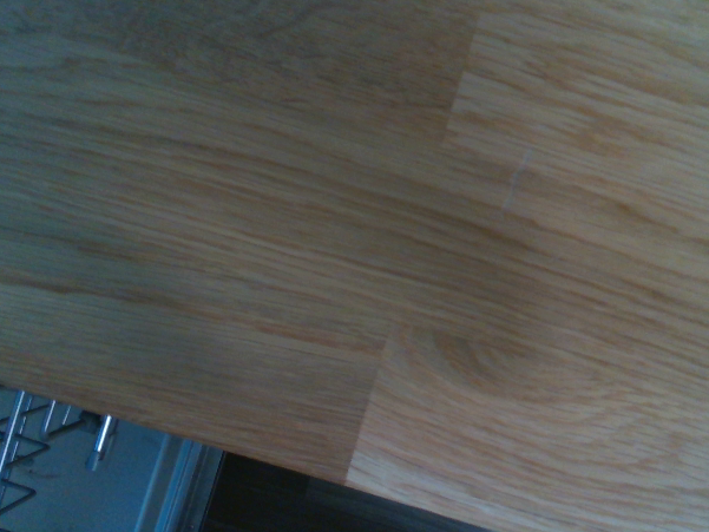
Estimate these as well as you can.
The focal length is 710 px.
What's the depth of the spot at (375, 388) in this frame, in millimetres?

That's 203 millimetres.

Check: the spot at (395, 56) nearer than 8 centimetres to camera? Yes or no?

No

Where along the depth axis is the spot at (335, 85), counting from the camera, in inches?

It's about 8.0 inches away.

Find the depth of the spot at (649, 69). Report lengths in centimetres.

Maybe 20.4 centimetres.

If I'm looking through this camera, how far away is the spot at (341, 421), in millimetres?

The camera is 203 millimetres from the spot at (341, 421).

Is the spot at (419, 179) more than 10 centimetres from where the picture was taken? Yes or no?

Yes

